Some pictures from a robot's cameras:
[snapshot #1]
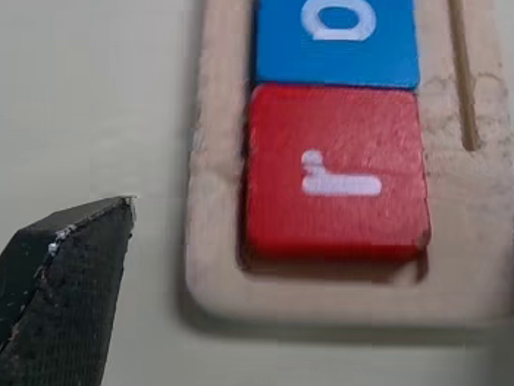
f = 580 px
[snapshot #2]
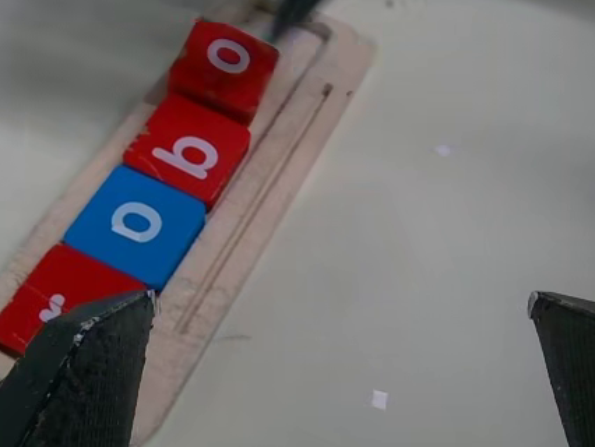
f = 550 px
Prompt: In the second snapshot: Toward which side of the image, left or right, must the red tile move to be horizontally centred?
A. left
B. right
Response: B.

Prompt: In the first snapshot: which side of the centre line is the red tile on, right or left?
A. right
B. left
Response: A.

